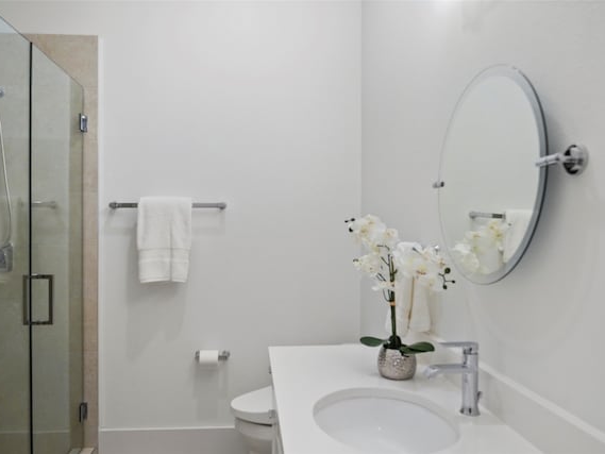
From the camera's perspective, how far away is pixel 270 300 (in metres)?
2.56

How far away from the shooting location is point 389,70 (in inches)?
84.0

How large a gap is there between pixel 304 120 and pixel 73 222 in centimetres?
126

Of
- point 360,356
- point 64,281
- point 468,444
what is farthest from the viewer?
point 64,281

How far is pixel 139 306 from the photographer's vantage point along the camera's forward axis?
97.1 inches

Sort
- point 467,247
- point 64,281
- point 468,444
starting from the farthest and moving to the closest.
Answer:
point 64,281 > point 467,247 > point 468,444

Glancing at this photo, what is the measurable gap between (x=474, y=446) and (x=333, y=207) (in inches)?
66.1

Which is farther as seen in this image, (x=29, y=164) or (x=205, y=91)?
(x=205, y=91)

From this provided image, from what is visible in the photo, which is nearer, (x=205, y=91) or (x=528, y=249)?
(x=528, y=249)

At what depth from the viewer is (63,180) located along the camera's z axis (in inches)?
85.7

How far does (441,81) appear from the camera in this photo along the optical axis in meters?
1.59

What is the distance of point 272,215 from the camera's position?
2558mm

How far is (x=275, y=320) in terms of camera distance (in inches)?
101

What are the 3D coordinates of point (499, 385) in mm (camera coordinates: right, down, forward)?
(472, 380, 1178)

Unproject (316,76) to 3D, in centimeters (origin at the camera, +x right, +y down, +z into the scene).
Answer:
(7, -80, 258)

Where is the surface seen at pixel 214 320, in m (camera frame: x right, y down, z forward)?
(-0.46, 0.49, 2.52)

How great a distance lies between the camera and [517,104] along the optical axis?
111 cm

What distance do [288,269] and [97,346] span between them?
3.41 ft

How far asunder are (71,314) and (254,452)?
1.07m

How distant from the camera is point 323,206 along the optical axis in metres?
2.59

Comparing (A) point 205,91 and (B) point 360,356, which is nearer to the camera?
(B) point 360,356

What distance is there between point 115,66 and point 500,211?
81.5 inches

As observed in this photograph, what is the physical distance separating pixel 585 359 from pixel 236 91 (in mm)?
2065
